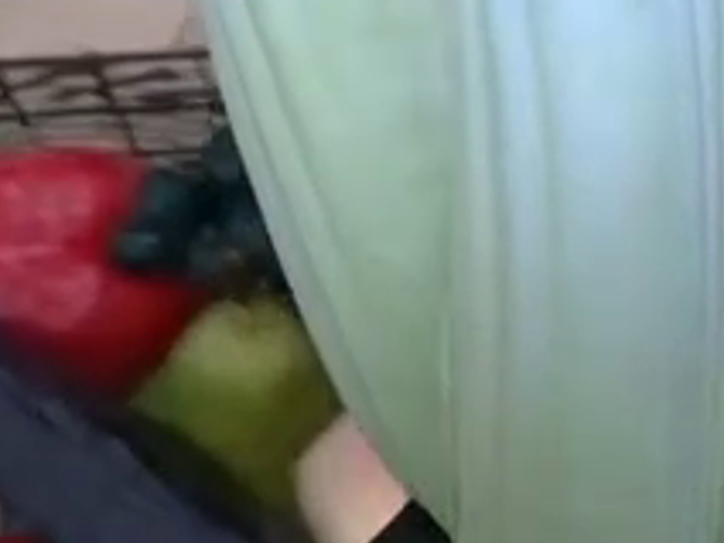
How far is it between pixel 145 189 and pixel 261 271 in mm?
35

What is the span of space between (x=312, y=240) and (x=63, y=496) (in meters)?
0.19

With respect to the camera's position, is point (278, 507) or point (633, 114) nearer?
point (633, 114)

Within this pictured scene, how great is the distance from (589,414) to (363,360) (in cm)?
1.7

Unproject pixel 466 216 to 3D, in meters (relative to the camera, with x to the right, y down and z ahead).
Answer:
(0.007, -0.004, 0.078)

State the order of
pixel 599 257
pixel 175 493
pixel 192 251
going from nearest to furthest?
pixel 599 257 < pixel 175 493 < pixel 192 251

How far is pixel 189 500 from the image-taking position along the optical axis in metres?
0.25

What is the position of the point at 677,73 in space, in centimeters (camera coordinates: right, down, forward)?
(2.2, -1.4, 7.7)

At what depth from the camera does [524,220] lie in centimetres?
7.6

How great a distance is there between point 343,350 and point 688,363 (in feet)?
0.08

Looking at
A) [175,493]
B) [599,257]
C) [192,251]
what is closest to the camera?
[599,257]

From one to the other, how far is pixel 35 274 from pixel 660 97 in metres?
0.24

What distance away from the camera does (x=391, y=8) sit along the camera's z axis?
0.08 metres

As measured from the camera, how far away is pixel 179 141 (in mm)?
373

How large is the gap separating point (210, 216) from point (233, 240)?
0.01m

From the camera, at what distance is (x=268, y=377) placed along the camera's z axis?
266mm

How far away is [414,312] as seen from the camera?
3.19 inches

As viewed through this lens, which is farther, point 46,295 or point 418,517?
point 46,295

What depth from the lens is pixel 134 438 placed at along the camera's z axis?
257 mm

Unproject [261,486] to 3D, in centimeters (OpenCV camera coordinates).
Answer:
(-2.3, 5.1, 26.2)

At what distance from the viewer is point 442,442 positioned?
81 millimetres

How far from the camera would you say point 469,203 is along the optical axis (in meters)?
0.08

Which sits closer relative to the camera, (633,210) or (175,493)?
(633,210)
